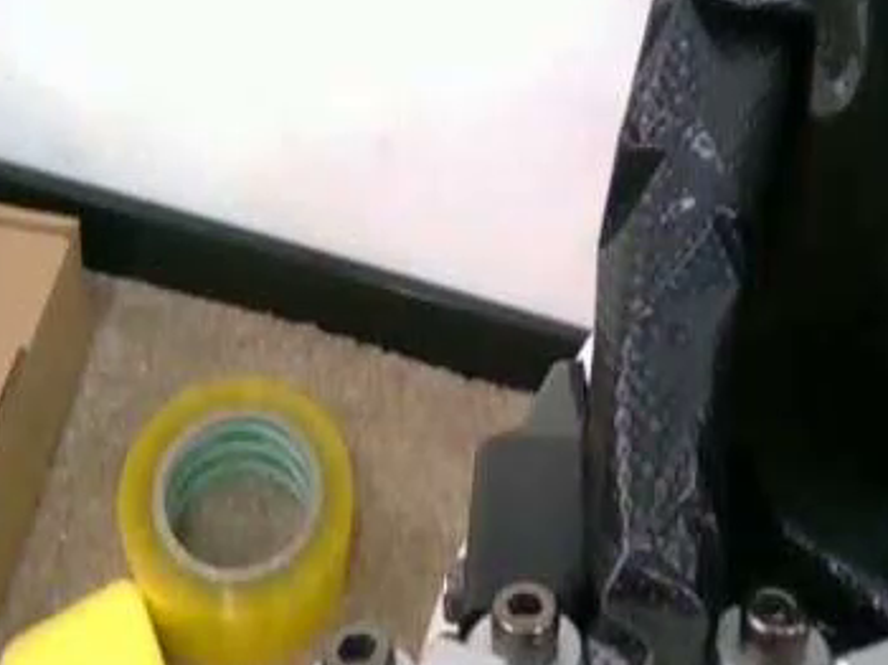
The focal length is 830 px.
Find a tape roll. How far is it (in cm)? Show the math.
Location: (237, 620)
Edge pixels: (120, 525), (351, 525)
Size in pixels = 351 - 120 = 231 px
Real size ≈ 11.7 cm
Depth = focal length × real size / size in pixels = 830 × 11.7 / 231 = 42.0 cm
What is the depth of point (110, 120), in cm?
48.1
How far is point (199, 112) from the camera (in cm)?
47.2
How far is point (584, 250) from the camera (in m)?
0.504
